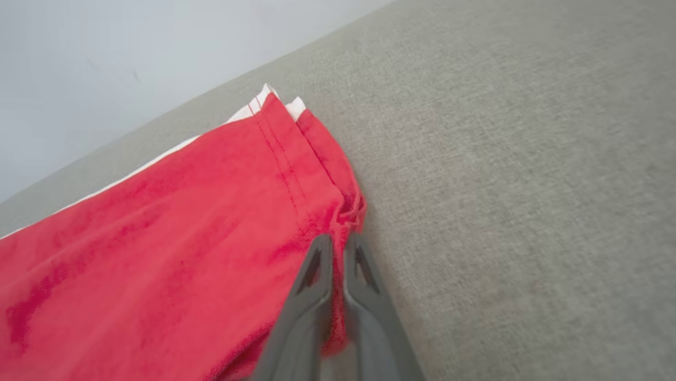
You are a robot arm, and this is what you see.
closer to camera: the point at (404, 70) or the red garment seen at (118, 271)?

Closer: the red garment seen at (118, 271)

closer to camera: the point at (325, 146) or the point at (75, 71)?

Closer: the point at (325, 146)

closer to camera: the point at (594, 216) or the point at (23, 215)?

Closer: the point at (594, 216)

